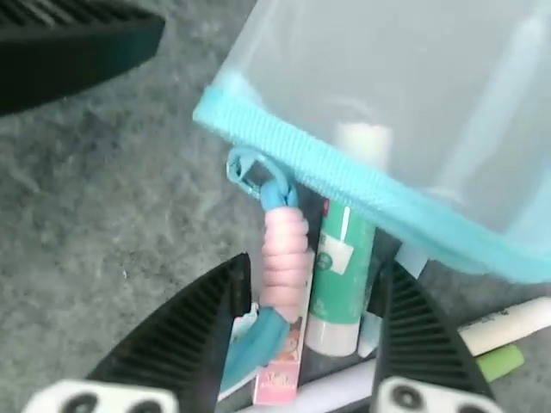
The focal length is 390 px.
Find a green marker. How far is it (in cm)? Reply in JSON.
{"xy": [501, 362], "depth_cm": 15.8}
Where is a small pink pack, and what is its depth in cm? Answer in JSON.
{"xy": [275, 379], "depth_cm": 14.3}
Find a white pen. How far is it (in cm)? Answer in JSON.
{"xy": [516, 321], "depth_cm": 15.7}
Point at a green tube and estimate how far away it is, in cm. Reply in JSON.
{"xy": [337, 275], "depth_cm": 13.8}
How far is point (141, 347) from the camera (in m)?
0.088
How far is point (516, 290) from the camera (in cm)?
16.1
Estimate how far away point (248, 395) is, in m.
0.158
